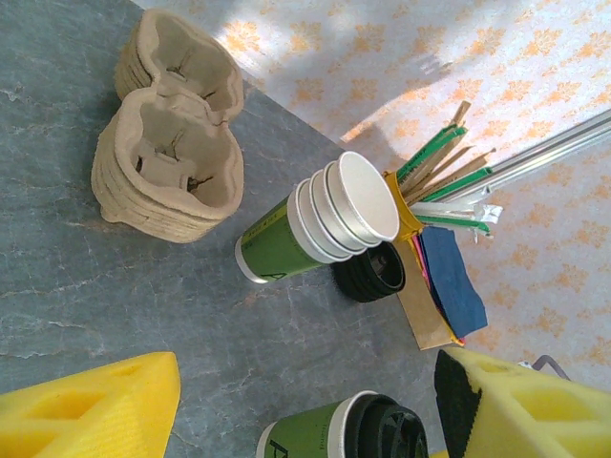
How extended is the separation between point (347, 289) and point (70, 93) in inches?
15.18

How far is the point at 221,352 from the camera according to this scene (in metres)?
0.349

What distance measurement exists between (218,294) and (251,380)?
0.292 ft

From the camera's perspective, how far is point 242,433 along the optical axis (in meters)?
0.332

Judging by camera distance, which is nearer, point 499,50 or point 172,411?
point 172,411

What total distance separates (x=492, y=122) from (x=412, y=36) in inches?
11.26

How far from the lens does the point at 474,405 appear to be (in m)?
0.072

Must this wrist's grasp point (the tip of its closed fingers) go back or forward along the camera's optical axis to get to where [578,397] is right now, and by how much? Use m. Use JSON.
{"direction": "back", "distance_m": 0.028}

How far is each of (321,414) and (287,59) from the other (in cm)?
49.7

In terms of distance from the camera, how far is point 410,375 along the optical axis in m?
0.573

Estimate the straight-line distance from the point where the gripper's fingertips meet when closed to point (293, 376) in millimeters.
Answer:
332

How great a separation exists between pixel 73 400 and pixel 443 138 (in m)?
0.543

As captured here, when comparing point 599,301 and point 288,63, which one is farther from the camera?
point 599,301

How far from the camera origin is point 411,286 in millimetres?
622

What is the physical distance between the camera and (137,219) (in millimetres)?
279

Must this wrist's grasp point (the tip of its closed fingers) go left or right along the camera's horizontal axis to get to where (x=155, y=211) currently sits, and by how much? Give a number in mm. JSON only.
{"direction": "left", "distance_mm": 107}

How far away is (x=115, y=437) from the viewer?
6.6 centimetres

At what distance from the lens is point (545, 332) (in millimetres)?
721

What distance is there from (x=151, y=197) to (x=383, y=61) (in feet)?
1.571

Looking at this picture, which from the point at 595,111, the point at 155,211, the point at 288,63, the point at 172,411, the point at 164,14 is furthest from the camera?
the point at 595,111

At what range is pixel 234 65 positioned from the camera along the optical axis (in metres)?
0.391

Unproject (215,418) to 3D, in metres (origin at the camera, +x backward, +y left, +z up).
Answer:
(-0.319, 0.073, -0.161)

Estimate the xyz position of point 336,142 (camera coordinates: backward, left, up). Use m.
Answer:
(-0.747, -0.071, 0.174)

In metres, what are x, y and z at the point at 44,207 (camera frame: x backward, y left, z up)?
(-0.287, 0.198, 0.017)

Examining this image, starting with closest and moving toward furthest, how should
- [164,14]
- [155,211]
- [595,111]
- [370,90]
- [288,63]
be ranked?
[155,211]
[164,14]
[288,63]
[370,90]
[595,111]

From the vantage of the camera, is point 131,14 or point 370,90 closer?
point 131,14

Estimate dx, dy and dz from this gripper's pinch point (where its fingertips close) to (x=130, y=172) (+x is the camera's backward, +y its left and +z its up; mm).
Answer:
(-157, 116, 73)
